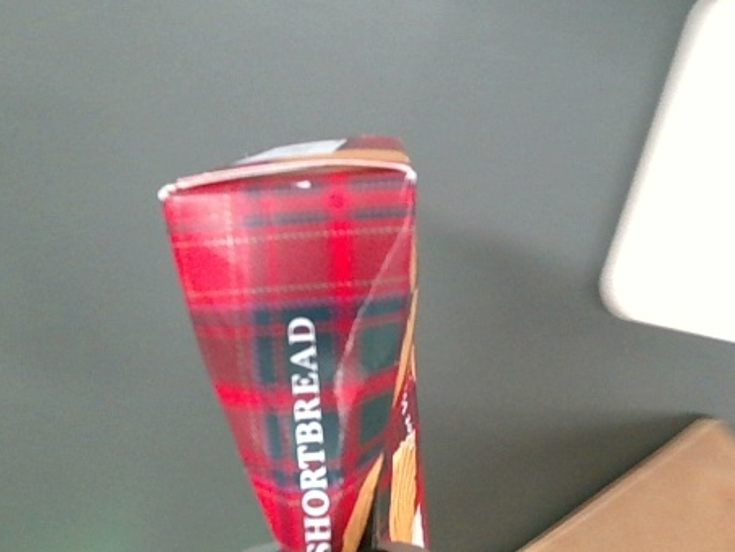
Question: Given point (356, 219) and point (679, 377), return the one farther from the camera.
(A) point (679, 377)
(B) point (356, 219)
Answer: A

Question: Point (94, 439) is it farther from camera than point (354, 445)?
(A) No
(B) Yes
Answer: B

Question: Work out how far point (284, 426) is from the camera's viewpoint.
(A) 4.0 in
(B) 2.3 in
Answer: A

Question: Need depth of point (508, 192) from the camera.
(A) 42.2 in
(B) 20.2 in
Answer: B

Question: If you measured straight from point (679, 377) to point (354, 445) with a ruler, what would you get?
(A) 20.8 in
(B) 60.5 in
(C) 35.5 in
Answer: A

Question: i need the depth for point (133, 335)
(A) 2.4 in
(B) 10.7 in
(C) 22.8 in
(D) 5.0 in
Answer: C

